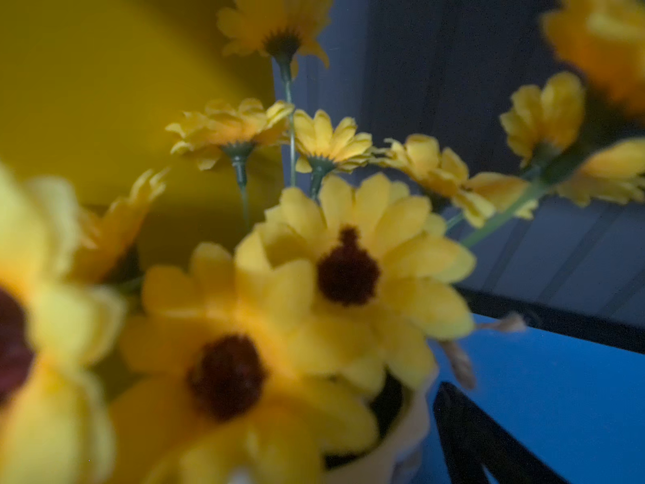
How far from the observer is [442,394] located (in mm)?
94

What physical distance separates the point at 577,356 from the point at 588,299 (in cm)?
18.8

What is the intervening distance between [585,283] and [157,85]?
41.1cm

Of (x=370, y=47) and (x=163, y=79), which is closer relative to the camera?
(x=163, y=79)

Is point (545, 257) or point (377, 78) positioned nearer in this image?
point (377, 78)

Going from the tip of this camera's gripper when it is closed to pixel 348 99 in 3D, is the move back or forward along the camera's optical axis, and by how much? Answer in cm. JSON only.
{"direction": "forward", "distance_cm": 16.9}

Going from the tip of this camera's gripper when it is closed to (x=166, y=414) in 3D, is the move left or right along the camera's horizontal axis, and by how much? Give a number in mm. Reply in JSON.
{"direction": "left", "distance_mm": 22}

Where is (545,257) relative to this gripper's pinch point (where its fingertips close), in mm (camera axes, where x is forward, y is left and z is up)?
(211, -241, 35)

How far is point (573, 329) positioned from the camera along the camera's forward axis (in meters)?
0.354

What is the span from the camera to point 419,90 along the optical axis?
24.5 centimetres

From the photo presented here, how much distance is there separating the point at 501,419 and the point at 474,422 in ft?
0.343

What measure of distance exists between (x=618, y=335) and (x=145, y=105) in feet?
1.613

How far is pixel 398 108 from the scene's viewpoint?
25.7 centimetres

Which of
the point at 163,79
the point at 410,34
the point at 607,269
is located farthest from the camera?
the point at 607,269

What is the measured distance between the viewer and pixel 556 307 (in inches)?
13.36

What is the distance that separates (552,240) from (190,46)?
34.7 cm

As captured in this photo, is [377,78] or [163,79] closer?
[163,79]

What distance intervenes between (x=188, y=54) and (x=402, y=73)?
0.210 m

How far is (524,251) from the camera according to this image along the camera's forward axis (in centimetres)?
30.7

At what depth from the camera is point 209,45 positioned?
0.088 m

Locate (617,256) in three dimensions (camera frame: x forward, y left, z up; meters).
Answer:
(0.285, -0.282, -0.013)

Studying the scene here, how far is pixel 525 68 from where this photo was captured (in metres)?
0.219

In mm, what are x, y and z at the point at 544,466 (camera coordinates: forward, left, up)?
(65, -49, -47)

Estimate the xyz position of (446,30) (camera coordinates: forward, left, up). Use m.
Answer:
(0.217, -0.094, 0.152)

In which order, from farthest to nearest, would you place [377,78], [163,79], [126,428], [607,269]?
[607,269]
[377,78]
[163,79]
[126,428]

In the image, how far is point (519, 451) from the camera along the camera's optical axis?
2.68 inches

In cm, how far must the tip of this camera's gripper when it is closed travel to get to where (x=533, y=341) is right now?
17.4
